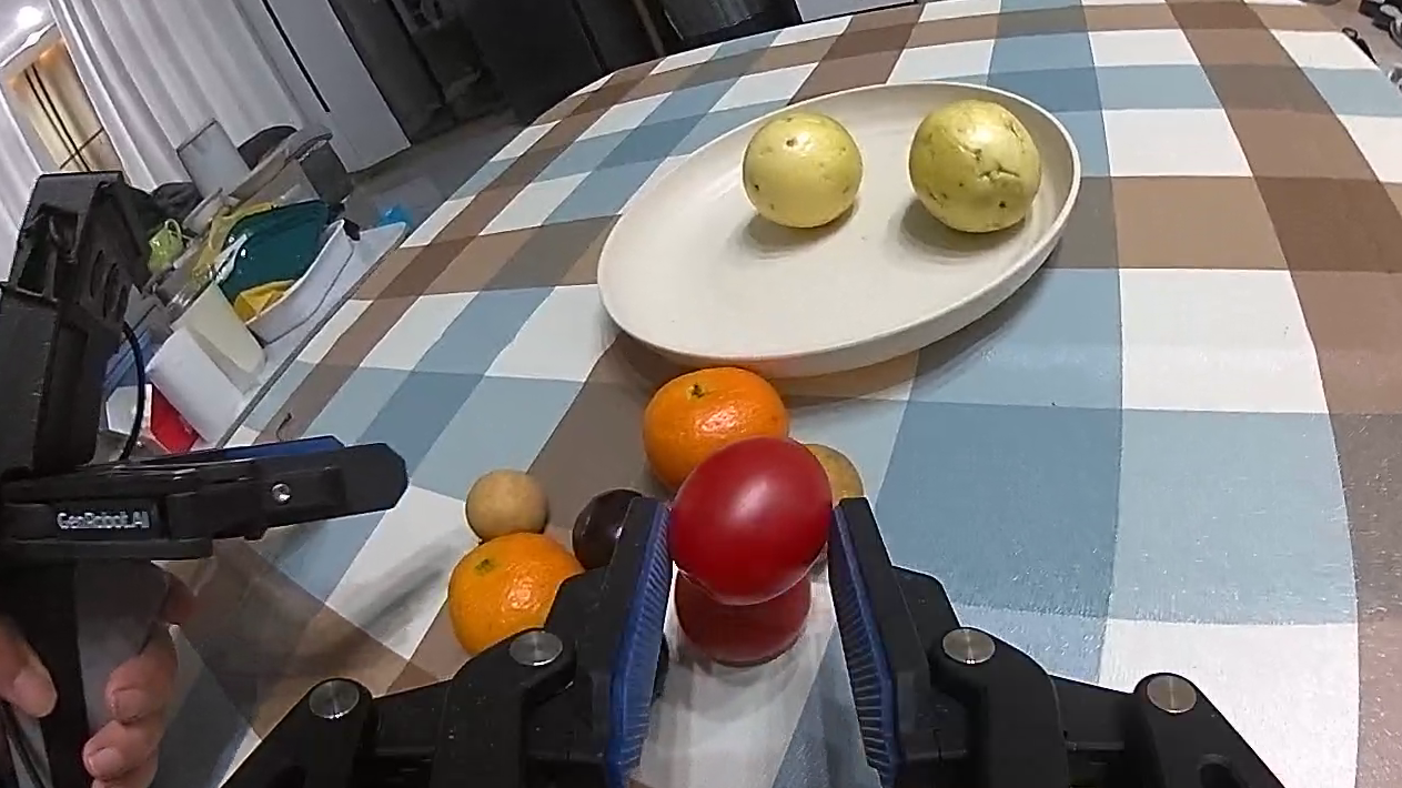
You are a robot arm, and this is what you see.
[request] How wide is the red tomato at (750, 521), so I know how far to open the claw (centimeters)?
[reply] 3 cm
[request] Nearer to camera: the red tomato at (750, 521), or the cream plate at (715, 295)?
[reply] The red tomato
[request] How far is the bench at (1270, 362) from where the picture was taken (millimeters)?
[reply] 159 mm
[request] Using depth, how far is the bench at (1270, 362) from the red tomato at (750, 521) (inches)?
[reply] 6 in
